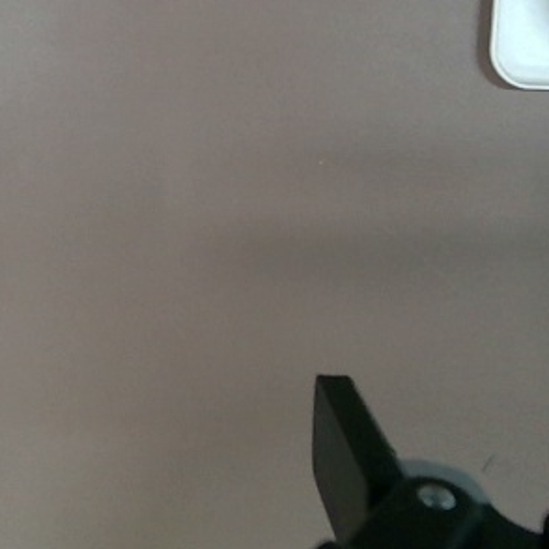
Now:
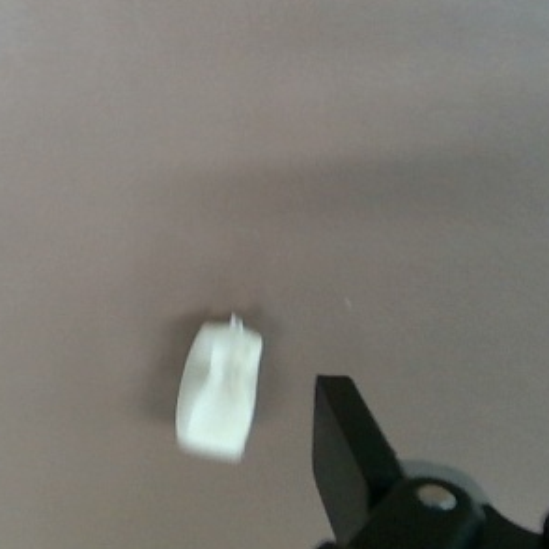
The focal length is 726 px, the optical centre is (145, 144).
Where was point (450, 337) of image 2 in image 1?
[384, 192]
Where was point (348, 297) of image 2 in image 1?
[322, 160]
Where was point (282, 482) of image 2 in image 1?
[272, 283]
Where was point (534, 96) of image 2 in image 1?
[442, 42]
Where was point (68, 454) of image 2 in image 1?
[134, 253]
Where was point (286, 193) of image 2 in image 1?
[289, 89]
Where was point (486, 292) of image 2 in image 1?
[407, 164]
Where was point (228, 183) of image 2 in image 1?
[254, 80]
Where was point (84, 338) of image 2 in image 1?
[154, 174]
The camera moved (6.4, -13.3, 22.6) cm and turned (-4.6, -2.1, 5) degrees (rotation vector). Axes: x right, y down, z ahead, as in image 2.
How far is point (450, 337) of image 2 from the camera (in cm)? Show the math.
Match in image 1: (384, 192)
Lens distortion: small
Without the rotation = (384, 192) rotated by (4.6, 2.1, -5) degrees = (414, 112)
Shift in y = 112 - 337 = -225 px
Pixels from centre = 112 - 144 = -32 px
Depth = (focal length · move down - pixels from centre · move ahead) / shift = (726 · (-13.3) - (-32) · 22.6) / (-225) = (-9655.8 - (-723.2)) / (-225) = -8932.6 / (-225) = 39.7 cm
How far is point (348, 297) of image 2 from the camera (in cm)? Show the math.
Match in image 1: (322, 160)
Lens distortion: small
Without the rotation = (322, 160) rotated by (4.6, 2.1, -5) degrees = (349, 85)
Shift in y = 85 - 297 = -212 px
Pixels from centre = 85 - 144 = -59 px
Depth = (focal length · move down - pixels from centre · move ahead) / shift = (726 · (-13.3) - (-59) · 22.6) / (-212) = (-9655.8 - (-1333.4)) / (-212) = -8322.4 / (-212) = 39.3 cm
